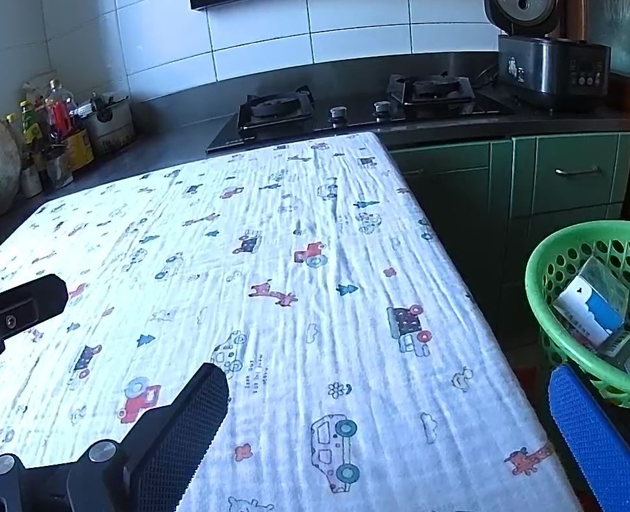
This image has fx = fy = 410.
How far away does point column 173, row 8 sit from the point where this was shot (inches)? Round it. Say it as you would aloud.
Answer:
forty-three inches
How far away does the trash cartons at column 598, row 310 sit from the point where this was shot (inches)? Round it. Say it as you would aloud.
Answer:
twelve inches
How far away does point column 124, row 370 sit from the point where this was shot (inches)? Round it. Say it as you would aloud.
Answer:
twelve inches
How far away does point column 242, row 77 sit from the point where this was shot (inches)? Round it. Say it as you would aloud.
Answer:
forty-nine inches
